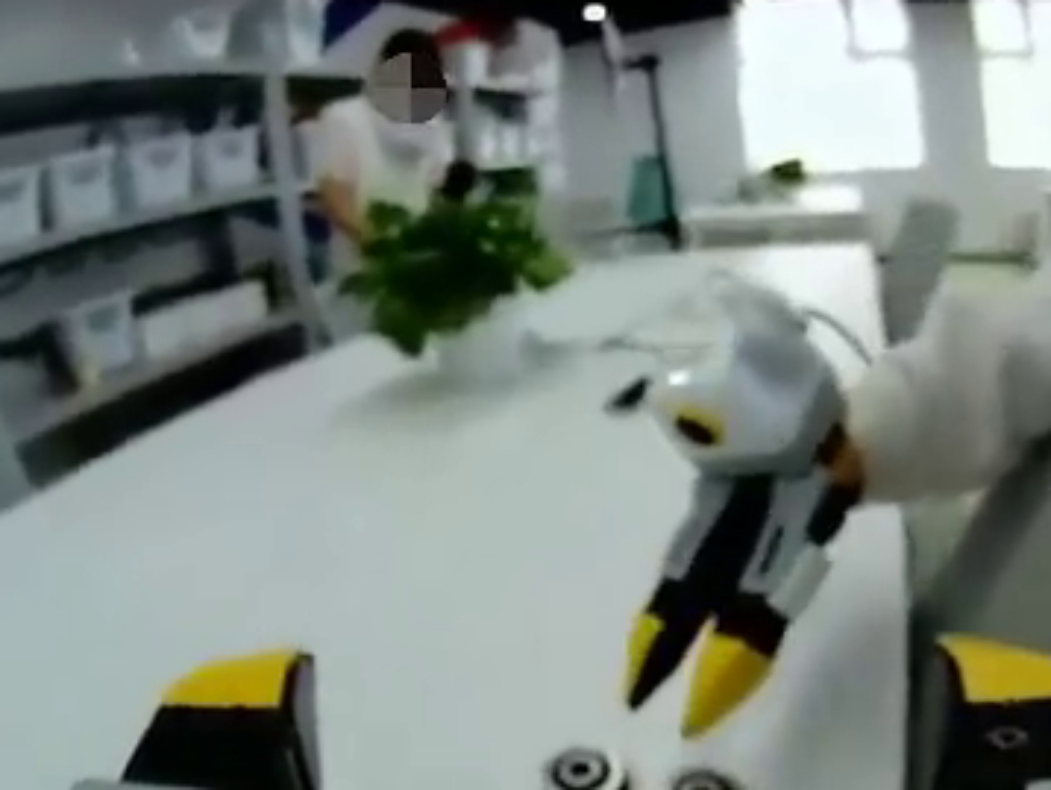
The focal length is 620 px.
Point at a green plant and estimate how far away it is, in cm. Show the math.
Location: (435, 268)
Opposite edges: (360, 298), (529, 210)
Size in pixels = sqrt((529 - 360)**2 + (298 - 210)**2) = 191 px
True size ~ 28.7 cm
Distance from the camera = focal length * true size / size in pixels = 620 * 28.7 / 191 = 93.2 cm
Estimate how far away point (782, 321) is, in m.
0.259
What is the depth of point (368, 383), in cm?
103.7
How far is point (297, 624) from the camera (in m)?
0.418
